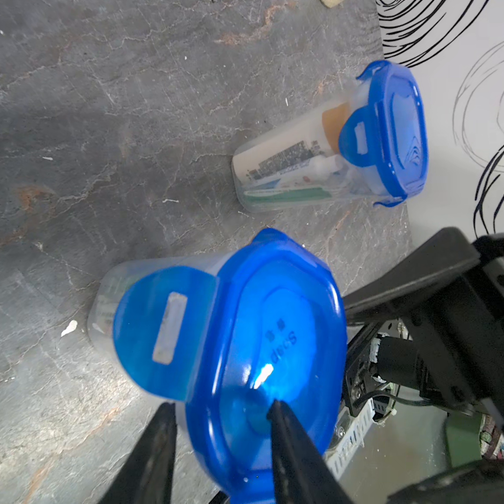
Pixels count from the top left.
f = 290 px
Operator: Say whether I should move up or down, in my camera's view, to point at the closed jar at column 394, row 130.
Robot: up
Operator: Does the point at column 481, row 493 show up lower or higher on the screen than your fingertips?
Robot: lower
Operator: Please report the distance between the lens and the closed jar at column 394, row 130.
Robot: approximately 18.2 cm
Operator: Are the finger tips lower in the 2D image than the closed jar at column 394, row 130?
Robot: yes
